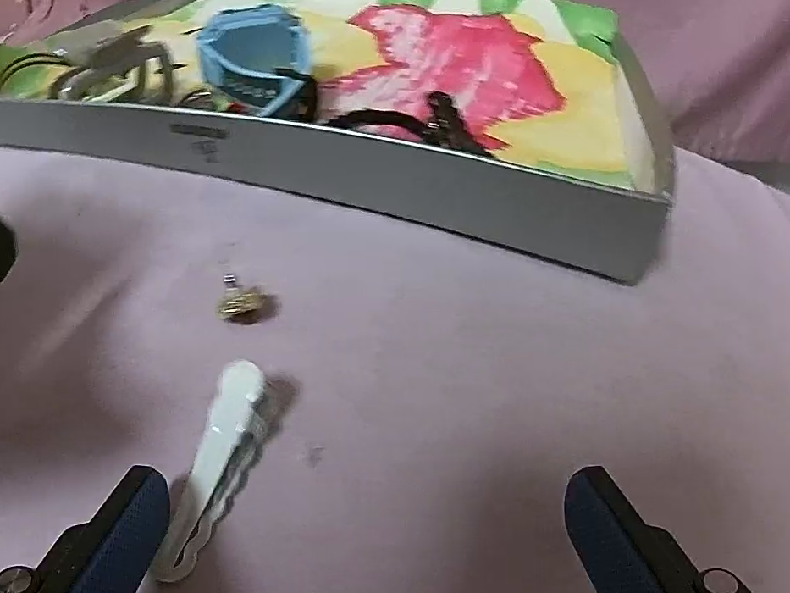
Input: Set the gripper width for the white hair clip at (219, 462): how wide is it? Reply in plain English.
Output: 1.3 cm, roughly.
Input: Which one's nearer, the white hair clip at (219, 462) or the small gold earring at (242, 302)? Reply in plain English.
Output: Going with the white hair clip.
